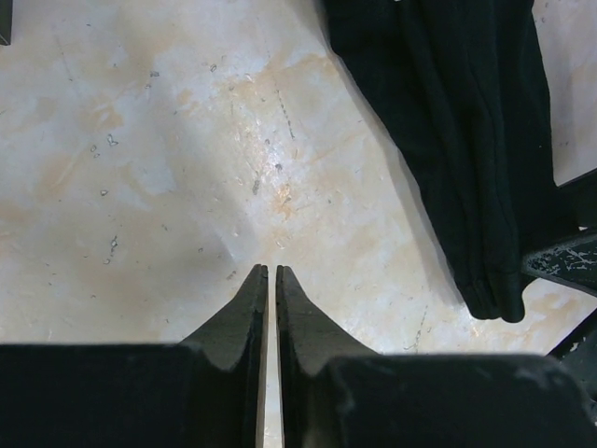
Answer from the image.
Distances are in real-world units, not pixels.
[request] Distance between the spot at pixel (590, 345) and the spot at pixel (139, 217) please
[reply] 342 mm
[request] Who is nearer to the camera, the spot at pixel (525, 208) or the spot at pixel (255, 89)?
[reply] The spot at pixel (255, 89)
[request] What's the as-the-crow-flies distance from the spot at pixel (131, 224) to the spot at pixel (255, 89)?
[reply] 72 mm
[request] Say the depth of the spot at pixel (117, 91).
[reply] 137 mm
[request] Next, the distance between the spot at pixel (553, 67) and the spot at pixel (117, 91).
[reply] 236 mm
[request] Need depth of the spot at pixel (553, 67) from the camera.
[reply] 238 mm
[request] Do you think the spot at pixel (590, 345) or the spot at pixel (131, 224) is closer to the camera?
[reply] The spot at pixel (131, 224)
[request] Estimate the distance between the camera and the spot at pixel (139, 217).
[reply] 150 mm
